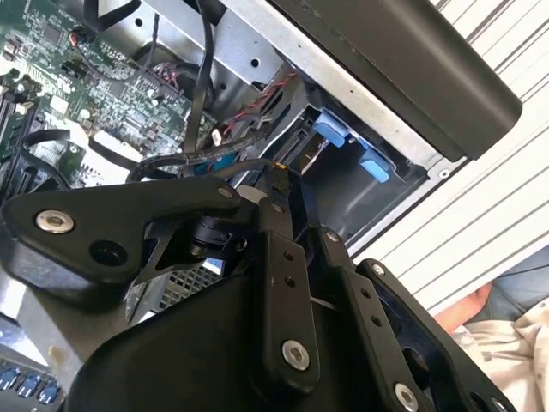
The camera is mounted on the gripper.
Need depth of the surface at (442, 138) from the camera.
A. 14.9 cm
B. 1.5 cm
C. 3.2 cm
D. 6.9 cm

A.

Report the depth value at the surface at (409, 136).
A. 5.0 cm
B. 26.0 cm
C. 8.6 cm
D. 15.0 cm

D.

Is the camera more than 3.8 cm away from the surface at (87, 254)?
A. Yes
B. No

A.

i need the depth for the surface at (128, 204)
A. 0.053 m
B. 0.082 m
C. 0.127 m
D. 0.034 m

B.

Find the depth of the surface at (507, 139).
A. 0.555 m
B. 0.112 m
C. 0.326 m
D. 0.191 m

C.

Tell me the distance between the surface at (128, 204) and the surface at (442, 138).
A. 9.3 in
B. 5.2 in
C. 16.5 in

B.

